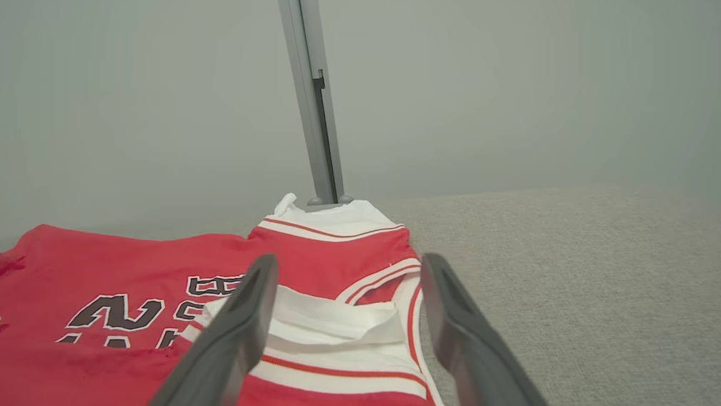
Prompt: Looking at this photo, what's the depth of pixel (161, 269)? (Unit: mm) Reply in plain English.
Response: About 323 millimetres.

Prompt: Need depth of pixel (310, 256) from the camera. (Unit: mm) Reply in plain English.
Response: The depth is 313 millimetres.

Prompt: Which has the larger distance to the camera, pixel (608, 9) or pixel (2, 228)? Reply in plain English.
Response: It would be pixel (2, 228).

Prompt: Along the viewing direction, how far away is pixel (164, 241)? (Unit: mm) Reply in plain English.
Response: I'd say 375 millimetres.

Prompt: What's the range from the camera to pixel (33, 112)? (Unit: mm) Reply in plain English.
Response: 751 millimetres, roughly.

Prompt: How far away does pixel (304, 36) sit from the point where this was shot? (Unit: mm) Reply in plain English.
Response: Estimated at 678 millimetres.

